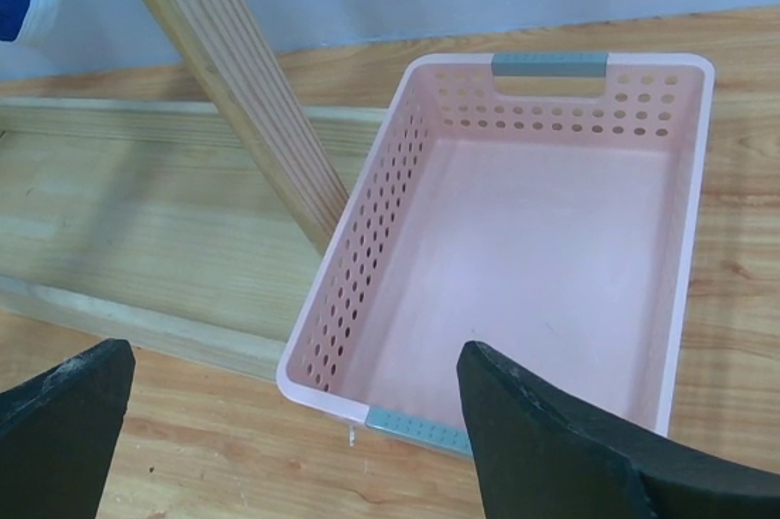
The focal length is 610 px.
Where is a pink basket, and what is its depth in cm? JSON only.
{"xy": [361, 266], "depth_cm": 44.5}
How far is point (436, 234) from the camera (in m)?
0.484
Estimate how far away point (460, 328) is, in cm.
43.4
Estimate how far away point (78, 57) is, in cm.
78.0
